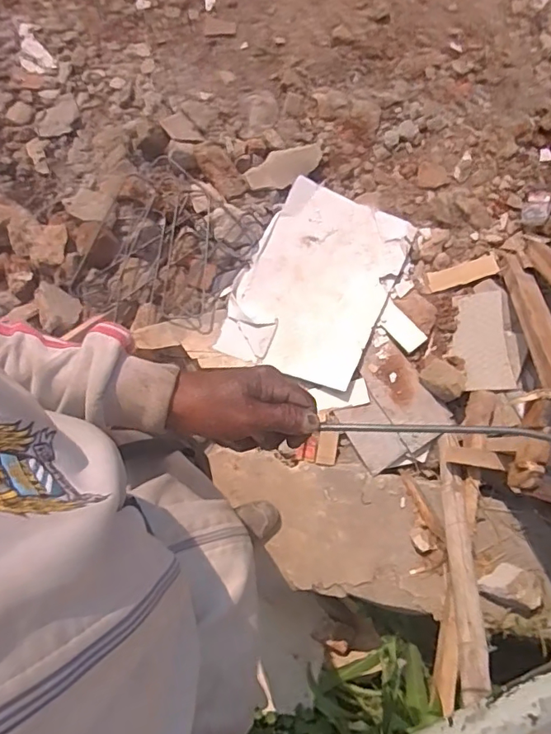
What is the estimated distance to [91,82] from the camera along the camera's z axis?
175.0 centimetres

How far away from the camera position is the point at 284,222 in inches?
62.50

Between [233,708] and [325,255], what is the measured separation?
1.313 meters

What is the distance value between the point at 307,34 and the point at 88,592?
2.019m

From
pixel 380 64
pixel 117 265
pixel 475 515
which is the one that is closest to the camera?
pixel 475 515

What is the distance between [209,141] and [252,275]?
497mm

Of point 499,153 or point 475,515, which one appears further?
point 499,153

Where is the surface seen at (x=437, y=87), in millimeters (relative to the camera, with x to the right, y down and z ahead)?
(552, -951, 1751)

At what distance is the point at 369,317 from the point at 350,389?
0.222 meters

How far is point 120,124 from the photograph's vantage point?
1693 millimetres

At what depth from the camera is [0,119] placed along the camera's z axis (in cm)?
172.5

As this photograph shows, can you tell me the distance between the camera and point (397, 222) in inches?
62.81

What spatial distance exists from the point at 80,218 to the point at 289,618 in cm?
146.2

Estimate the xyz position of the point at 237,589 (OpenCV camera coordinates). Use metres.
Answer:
(-0.033, 0.197, 0.456)

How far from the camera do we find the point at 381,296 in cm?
154.0

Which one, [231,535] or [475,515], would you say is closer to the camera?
[231,535]

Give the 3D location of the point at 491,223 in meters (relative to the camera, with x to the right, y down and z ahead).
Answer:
(0.667, -0.445, 1.590)

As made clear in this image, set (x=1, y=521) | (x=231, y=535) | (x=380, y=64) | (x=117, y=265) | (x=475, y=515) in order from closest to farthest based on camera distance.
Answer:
(x=1, y=521) → (x=231, y=535) → (x=475, y=515) → (x=117, y=265) → (x=380, y=64)

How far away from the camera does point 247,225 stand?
5.158ft

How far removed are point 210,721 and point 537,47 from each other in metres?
2.158

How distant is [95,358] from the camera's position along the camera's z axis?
397mm

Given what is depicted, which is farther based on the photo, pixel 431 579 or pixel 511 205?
pixel 511 205

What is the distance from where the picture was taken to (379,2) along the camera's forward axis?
5.900ft
